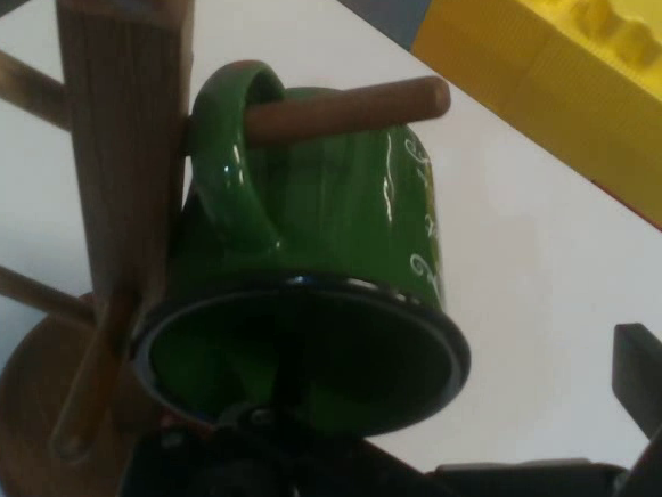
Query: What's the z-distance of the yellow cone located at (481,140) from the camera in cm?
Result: No yellow cone in this image
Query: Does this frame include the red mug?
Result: No
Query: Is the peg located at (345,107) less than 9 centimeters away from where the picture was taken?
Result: No
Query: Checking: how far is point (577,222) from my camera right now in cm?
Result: 53.4
